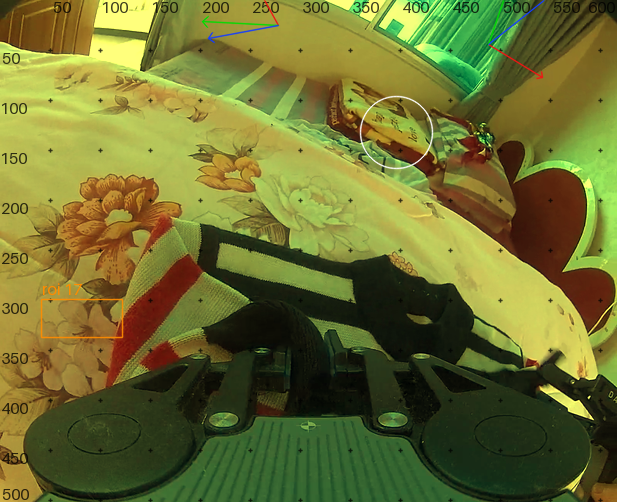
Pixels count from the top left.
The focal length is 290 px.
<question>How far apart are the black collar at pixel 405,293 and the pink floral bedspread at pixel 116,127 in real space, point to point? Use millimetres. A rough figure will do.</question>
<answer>319 mm</answer>
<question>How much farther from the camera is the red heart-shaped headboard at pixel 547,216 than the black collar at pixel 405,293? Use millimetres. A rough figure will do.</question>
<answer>by 831 mm</answer>
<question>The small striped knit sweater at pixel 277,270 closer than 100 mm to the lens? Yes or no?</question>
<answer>No.</answer>
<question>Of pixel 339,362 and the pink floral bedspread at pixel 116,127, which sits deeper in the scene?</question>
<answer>The pink floral bedspread at pixel 116,127, I'd say.</answer>
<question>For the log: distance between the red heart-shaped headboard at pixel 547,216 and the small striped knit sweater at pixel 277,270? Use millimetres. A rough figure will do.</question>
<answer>Just about 1529 mm.</answer>
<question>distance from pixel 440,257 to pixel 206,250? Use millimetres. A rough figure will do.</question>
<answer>Straight line: 267 mm.</answer>
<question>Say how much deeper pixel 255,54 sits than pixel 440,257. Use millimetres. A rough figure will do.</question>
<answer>by 963 mm</answer>
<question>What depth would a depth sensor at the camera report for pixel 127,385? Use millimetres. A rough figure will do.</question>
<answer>Roughly 68 mm.</answer>
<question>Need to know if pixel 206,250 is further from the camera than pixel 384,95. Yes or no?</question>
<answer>No.</answer>
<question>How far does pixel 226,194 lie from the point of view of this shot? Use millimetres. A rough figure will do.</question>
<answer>It's 229 mm away.</answer>
